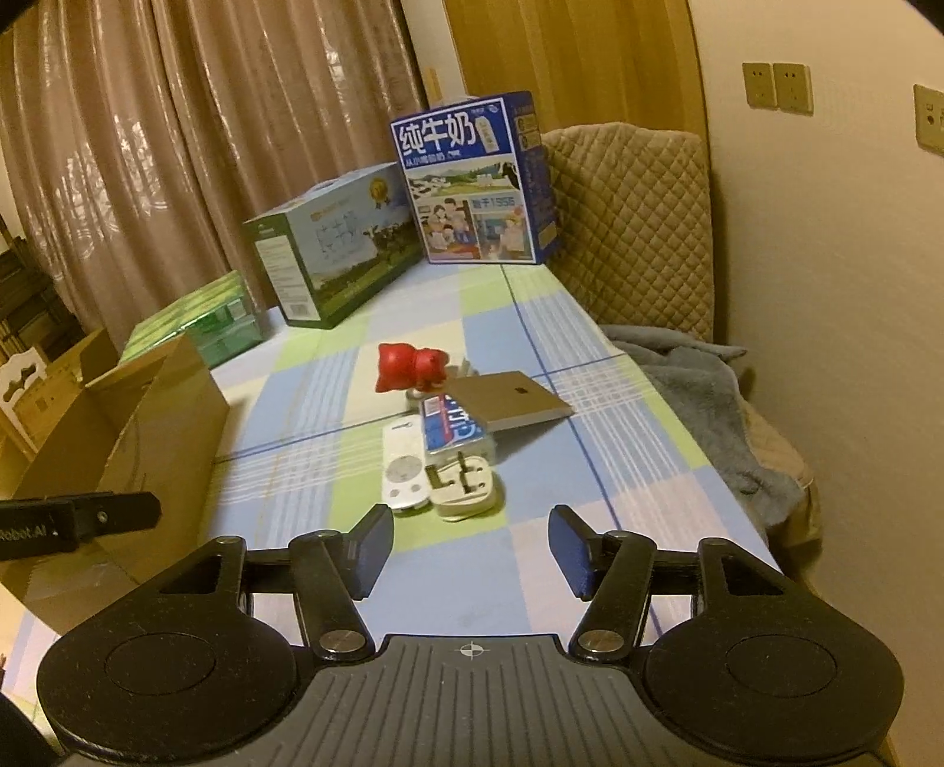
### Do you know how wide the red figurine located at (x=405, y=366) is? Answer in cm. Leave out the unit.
4.2

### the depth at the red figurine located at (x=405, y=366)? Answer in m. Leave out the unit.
0.416

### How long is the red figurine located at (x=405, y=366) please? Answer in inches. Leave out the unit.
2.6

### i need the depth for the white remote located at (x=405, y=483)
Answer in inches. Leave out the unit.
14.0

